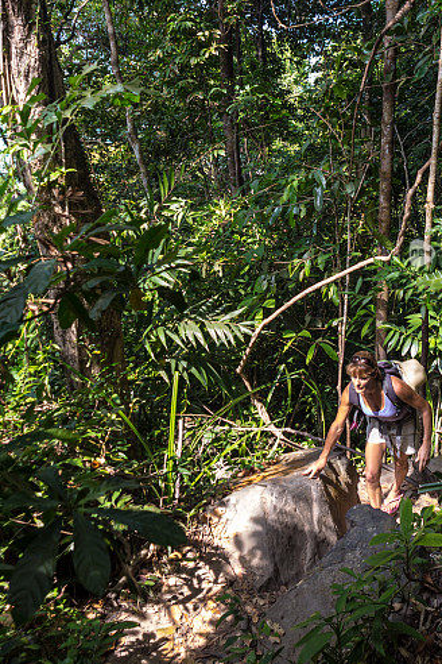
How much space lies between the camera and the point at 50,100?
276 cm

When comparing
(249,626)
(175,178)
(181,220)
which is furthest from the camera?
(181,220)

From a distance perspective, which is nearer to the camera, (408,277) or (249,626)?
(249,626)

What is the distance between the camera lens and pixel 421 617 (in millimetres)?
1695

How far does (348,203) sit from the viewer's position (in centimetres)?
331

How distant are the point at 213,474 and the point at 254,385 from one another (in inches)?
34.0

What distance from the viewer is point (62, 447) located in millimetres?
2556

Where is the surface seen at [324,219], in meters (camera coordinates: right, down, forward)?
(0.78, -0.86, 3.71)

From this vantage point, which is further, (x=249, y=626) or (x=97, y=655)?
(x=249, y=626)

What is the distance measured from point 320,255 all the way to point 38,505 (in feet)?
8.54

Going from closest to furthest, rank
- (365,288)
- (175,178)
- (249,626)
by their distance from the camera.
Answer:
(249,626)
(175,178)
(365,288)

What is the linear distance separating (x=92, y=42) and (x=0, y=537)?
27.1 feet

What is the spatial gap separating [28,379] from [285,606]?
1.64 m

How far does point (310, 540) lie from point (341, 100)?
9.14ft

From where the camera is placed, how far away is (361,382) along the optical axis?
9.80ft

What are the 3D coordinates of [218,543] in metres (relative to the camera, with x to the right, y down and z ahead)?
(0.00, 1.04, 2.78)

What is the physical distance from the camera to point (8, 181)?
7.41 feet

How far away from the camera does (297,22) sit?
7.15 meters

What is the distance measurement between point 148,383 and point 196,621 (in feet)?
4.26

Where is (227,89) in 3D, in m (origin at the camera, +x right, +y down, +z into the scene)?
(0.06, -2.45, 4.85)

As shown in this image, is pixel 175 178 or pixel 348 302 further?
pixel 348 302

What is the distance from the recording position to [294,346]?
4012 millimetres

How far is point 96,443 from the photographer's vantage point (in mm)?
2718
